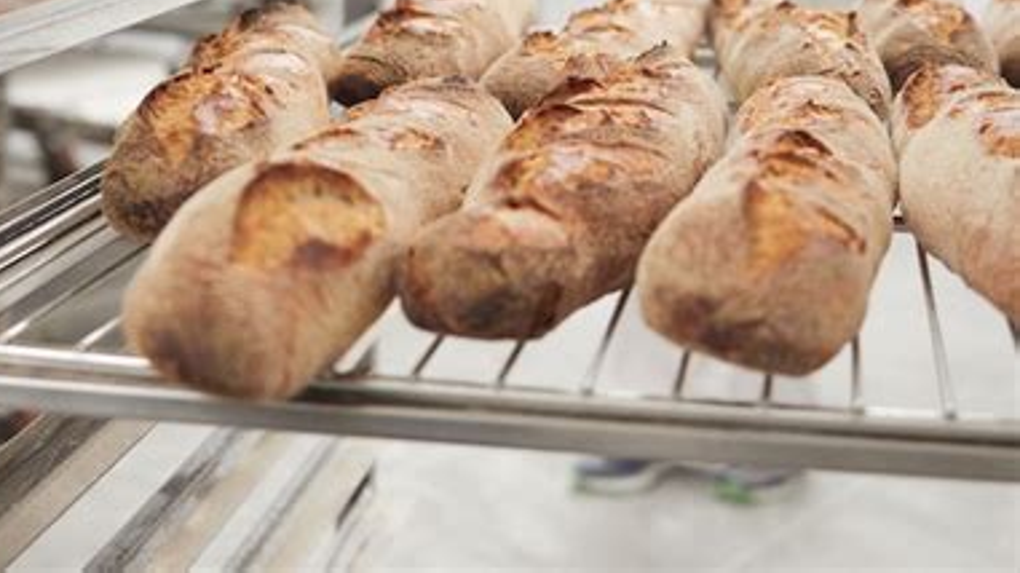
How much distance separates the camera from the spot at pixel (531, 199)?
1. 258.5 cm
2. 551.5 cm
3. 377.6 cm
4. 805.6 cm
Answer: 1
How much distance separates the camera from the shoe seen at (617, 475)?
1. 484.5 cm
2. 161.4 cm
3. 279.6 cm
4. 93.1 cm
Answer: 1
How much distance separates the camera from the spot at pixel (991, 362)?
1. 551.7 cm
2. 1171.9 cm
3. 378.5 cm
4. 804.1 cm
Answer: 1
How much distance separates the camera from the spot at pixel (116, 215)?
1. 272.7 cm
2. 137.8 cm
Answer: 1
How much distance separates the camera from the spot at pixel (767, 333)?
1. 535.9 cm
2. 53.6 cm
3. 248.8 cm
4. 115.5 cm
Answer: 3
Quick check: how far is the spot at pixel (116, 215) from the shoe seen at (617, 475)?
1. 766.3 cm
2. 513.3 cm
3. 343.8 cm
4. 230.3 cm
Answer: 4
